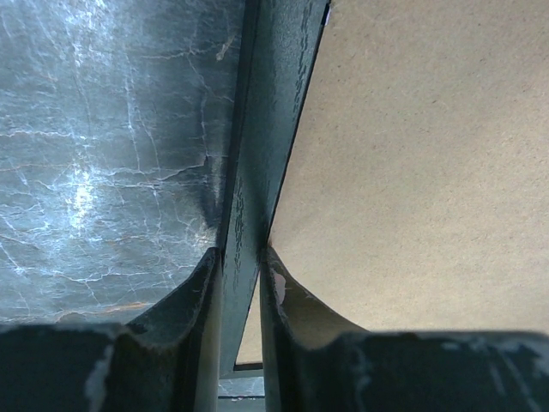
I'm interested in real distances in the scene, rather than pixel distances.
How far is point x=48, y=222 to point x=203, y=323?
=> about 9 cm
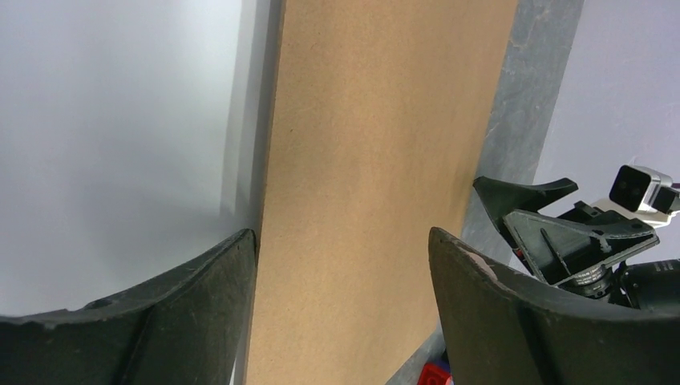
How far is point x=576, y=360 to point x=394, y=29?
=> about 19 cm
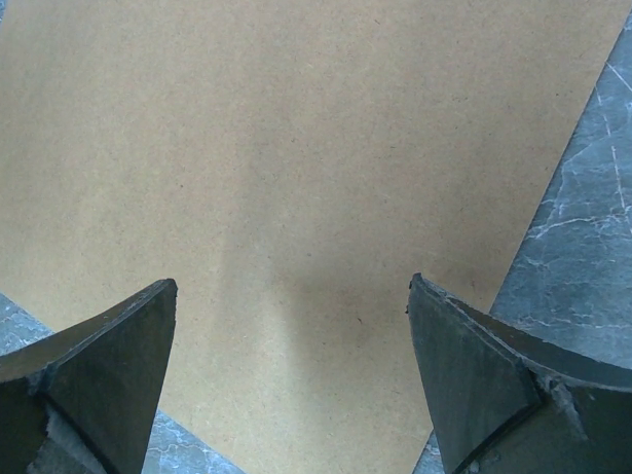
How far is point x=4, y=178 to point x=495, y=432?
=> about 28 cm
